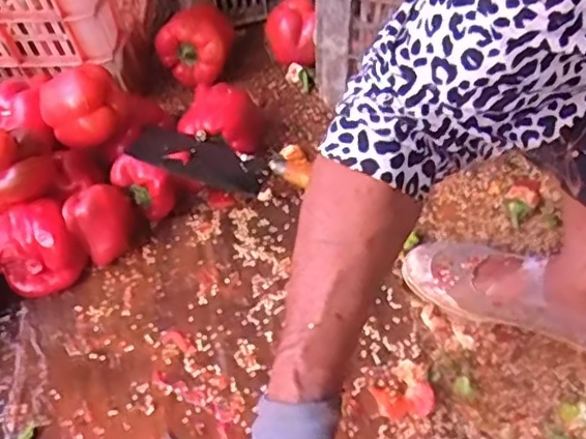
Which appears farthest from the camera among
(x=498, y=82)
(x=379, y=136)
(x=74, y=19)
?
(x=74, y=19)

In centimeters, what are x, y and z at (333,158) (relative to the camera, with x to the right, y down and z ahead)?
(2.5, -3.6, 39.0)

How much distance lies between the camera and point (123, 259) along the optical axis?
72.5 centimetres

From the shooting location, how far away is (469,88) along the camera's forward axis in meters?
0.34

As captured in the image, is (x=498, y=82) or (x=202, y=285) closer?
(x=498, y=82)

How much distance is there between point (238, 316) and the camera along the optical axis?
0.67 meters

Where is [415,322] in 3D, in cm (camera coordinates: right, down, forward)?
(12.4, 10.4, 65.2)

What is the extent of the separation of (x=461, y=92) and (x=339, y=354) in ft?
0.52

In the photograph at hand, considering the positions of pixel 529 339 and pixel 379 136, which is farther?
pixel 529 339

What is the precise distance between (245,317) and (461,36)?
0.41m

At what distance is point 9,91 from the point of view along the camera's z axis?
760 millimetres

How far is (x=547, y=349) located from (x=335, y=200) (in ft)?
1.22

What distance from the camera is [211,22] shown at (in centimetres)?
92.5

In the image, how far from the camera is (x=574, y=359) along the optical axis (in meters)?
0.63

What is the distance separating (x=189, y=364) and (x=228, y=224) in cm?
18.4

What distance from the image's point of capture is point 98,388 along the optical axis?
0.62m

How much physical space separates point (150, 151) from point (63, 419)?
297 mm

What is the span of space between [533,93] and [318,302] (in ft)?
0.55

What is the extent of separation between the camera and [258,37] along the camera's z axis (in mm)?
1068

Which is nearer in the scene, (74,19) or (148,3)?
(74,19)

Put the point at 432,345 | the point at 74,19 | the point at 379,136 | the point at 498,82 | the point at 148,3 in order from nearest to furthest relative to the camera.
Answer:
1. the point at 498,82
2. the point at 379,136
3. the point at 432,345
4. the point at 74,19
5. the point at 148,3

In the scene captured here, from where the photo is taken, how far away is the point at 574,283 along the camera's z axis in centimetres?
57.5

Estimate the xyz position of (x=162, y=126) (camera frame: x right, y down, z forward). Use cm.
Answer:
(-15.9, -11.3, 79.5)
